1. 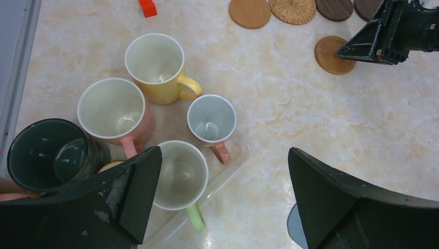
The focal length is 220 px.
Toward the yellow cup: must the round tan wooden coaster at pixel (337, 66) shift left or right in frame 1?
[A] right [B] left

[B]

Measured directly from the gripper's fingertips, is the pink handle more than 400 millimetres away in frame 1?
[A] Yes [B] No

[B]

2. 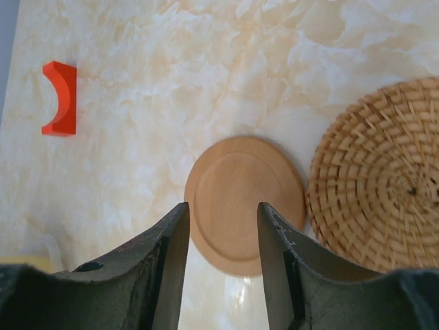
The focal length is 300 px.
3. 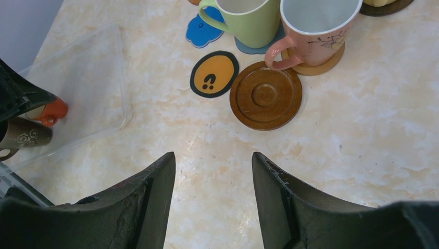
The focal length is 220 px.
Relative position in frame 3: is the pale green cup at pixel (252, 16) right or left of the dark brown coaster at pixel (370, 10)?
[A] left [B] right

[A]

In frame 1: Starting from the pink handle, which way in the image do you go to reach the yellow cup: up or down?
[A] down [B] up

[B]

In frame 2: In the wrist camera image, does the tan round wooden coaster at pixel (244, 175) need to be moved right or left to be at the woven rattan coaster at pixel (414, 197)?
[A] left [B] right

[B]

